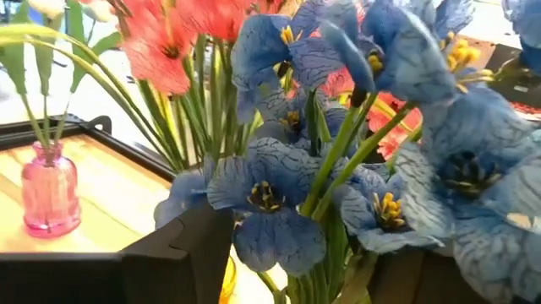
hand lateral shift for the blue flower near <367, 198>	right: 2.0 centimetres
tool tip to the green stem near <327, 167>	2.3 centimetres
